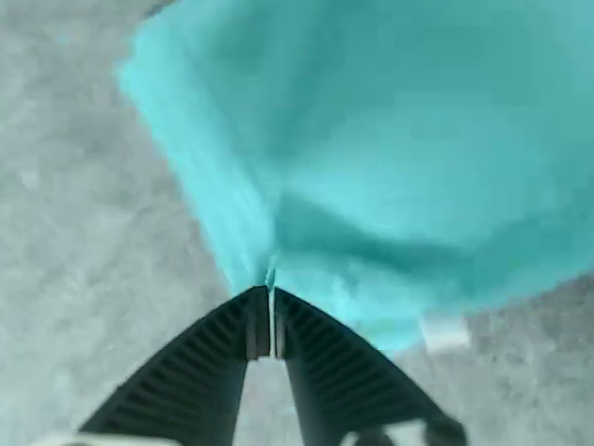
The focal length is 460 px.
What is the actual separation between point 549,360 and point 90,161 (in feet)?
0.643

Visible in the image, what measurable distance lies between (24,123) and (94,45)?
1.44 inches

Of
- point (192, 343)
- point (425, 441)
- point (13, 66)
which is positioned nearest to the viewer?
point (425, 441)

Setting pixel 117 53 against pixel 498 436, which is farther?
pixel 498 436

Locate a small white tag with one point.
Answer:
[443,332]

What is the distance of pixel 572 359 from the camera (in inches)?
7.66

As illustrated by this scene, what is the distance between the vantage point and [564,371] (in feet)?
0.647

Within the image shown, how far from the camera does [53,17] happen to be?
0.461ft

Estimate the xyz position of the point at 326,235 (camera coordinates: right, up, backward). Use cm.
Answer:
(1.0, -0.4, -16.2)

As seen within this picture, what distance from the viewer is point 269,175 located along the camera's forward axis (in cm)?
15.7

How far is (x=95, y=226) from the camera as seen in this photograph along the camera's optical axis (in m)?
0.168

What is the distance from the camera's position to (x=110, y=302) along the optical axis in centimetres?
18.0

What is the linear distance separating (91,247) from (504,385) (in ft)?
0.583

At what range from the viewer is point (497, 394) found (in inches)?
7.93

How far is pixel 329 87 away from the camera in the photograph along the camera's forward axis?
0.150 m

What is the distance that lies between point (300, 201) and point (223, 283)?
4.8 centimetres

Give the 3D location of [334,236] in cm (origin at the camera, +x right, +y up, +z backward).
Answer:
(1.3, -0.5, -16.1)

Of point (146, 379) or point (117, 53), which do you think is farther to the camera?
point (117, 53)
